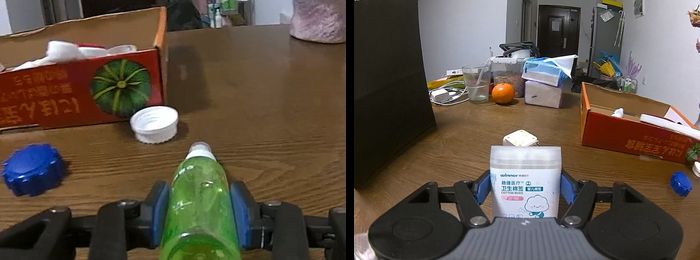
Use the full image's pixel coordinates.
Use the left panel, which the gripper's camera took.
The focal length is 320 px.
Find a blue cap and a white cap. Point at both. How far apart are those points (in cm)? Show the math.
Blue cap: at (32, 169), depth ≈ 22.1 cm
White cap: at (154, 125), depth ≈ 27.1 cm
Difference in the image plane ≈ 9.7 cm
Depth difference = 27.1 - 22.1 = 5.0 cm
Distance = sqrt(difference in the image plane^2 + depth difference^2) = sqrt(9.7^2 + 5.0^2) = 10.9 cm
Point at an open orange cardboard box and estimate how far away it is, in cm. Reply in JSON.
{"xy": [45, 98], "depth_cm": 28.7}
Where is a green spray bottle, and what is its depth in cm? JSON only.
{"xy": [199, 211], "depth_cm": 11.3}
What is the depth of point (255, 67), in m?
0.415
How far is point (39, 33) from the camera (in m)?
0.470
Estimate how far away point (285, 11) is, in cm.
143.5
